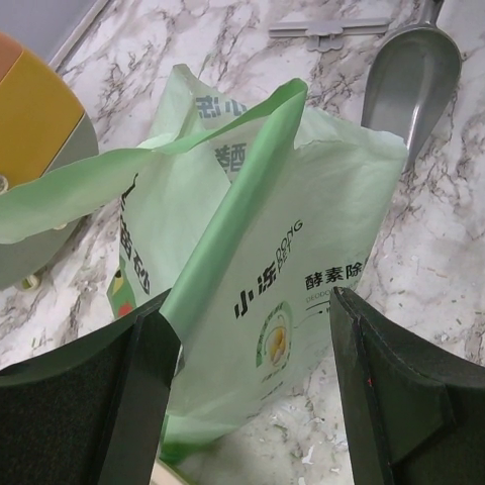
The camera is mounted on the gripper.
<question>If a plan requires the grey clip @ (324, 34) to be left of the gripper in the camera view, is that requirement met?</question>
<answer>No</answer>
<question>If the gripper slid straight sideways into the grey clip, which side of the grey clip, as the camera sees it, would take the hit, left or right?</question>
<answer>Left</answer>
